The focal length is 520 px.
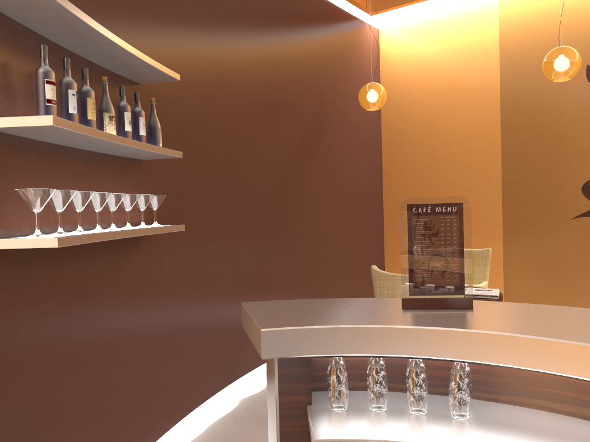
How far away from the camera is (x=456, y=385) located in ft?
5.20

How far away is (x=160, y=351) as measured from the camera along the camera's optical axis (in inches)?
127

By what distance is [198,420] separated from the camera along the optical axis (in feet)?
12.1

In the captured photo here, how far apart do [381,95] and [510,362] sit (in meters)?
4.18

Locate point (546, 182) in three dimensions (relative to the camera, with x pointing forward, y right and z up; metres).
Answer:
(5.69, 2.75, 0.42)

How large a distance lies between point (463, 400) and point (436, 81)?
5458 mm

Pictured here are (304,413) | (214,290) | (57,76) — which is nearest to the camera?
(304,413)

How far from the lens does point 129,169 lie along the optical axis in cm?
291

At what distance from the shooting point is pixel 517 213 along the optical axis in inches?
232

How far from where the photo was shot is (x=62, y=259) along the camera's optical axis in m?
2.28

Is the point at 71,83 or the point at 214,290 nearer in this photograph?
the point at 71,83

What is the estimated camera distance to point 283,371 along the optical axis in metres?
1.75

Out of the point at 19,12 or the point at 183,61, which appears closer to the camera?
the point at 19,12

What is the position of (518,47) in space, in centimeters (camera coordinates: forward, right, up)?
(581, 250, 194)

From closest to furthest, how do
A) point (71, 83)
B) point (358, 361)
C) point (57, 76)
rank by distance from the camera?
point (358, 361) → point (71, 83) → point (57, 76)

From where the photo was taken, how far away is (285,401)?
5.76ft

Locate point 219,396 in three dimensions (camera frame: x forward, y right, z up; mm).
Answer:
(4154, -605, -1402)

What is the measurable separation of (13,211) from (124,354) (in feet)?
3.79

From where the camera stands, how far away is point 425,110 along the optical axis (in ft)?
21.3

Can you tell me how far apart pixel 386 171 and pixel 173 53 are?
3975 mm

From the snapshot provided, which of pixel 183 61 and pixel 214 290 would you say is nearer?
pixel 183 61

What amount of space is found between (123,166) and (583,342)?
7.65ft

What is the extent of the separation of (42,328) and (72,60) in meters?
1.22
